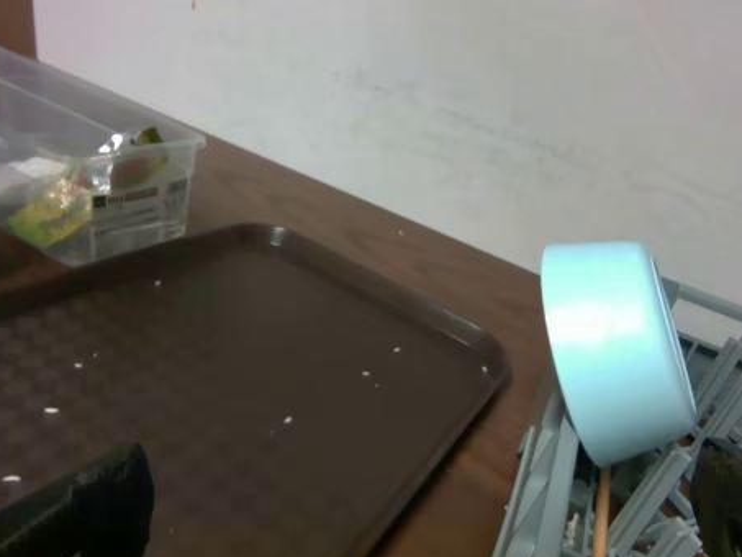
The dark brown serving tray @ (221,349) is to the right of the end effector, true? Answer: nope
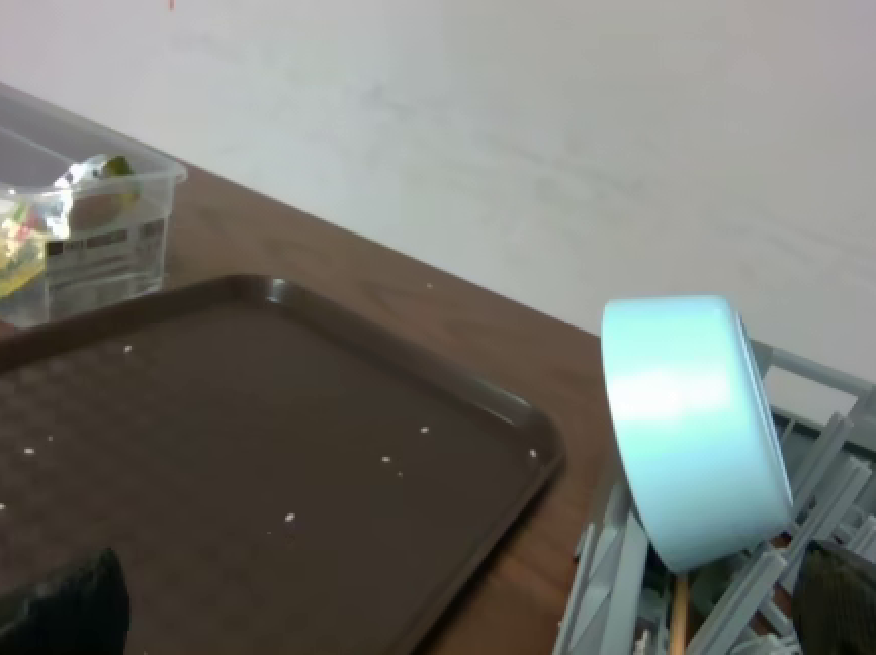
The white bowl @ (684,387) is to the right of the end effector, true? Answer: yep
